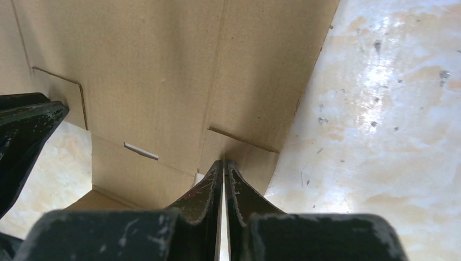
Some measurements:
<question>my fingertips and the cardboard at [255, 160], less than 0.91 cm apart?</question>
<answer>no</answer>
